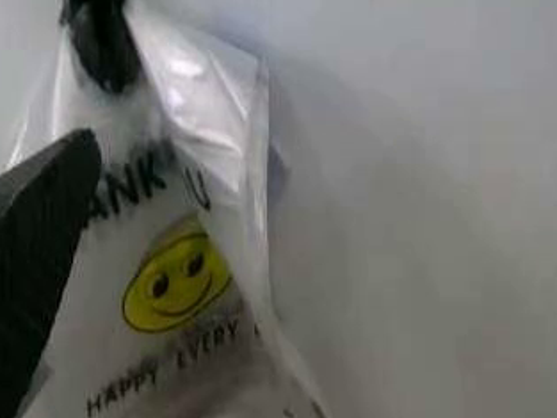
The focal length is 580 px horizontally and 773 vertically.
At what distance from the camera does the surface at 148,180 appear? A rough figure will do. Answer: 52 centimetres.
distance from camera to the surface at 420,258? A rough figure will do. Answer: 55 centimetres.
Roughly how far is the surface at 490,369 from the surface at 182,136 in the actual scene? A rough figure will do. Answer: 35 centimetres.
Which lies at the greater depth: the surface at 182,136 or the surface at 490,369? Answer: The surface at 490,369.
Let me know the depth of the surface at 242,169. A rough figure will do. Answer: 43 centimetres.
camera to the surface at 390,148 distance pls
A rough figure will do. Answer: 53 centimetres.
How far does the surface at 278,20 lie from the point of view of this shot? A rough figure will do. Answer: 50 centimetres.
